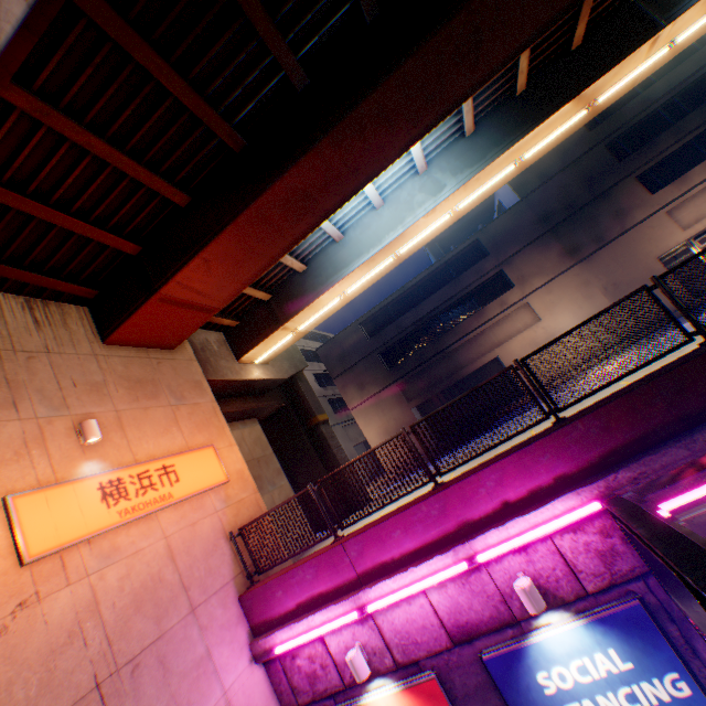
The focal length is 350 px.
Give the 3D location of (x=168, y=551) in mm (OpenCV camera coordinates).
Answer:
(-3756, 4025, 7176)

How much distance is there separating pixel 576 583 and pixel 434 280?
24.9 m

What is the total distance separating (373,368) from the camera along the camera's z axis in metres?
28.7

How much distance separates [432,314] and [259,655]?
23383mm

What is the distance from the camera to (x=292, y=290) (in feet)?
43.4

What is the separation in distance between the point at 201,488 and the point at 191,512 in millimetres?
610

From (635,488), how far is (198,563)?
8.24 meters

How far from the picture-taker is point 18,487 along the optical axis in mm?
5797

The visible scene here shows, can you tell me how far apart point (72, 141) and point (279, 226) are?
3.94 m

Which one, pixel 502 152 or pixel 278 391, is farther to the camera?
pixel 278 391

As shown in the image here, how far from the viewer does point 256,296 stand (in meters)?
12.9

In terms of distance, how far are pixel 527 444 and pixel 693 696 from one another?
12.6 ft

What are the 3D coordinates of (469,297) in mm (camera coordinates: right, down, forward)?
(8742, -4184, 26516)

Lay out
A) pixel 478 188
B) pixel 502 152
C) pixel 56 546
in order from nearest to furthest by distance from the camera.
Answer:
pixel 56 546, pixel 502 152, pixel 478 188

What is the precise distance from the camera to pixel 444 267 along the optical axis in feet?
92.5

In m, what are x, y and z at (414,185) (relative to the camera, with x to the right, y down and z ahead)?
(2.05, -5.59, 11.80)

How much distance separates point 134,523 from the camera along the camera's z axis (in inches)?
273

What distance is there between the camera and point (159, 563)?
6.91 m

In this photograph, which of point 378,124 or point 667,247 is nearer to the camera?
point 378,124

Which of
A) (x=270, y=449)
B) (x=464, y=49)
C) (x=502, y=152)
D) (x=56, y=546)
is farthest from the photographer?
(x=270, y=449)

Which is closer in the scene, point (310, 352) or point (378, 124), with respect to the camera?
point (378, 124)

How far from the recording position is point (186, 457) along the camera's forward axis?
8750 millimetres

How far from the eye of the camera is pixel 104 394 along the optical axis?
8.01m
